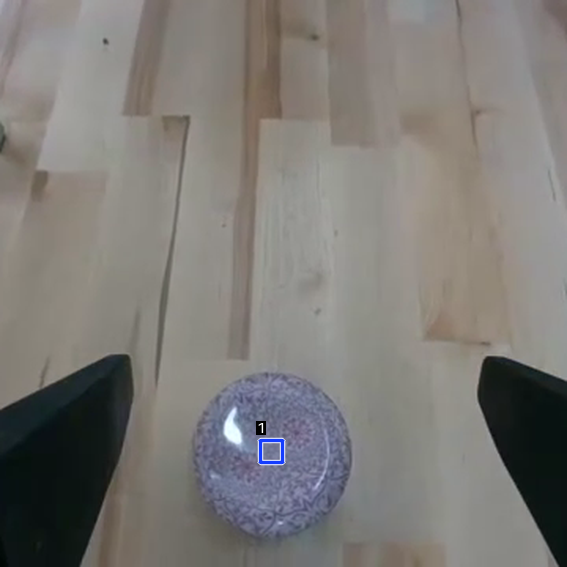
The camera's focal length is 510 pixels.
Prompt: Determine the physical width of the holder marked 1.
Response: 5.9 cm

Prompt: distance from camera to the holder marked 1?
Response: 19.4 cm

